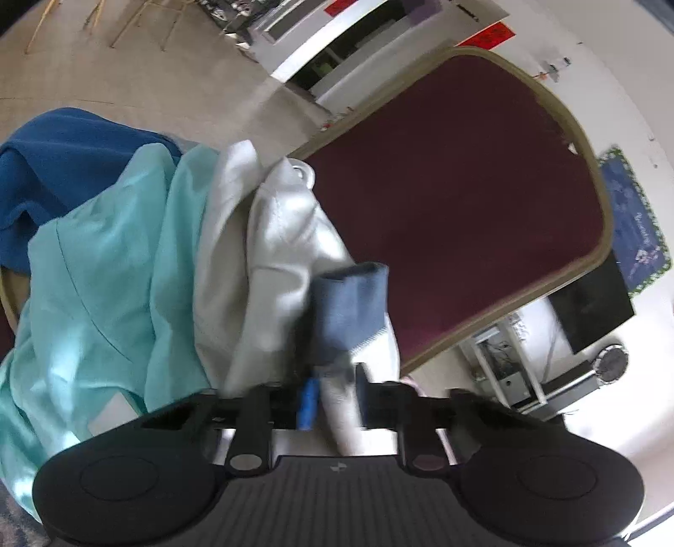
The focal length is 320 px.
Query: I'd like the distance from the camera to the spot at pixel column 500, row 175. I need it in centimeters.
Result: 37.2 cm
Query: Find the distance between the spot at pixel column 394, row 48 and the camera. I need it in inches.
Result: 96.1 in
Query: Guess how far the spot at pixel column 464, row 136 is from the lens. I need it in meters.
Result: 0.374 m
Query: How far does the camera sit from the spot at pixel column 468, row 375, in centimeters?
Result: 229.7 cm
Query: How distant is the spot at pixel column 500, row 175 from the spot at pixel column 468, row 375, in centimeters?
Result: 222.9 cm
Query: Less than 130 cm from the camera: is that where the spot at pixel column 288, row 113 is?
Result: No
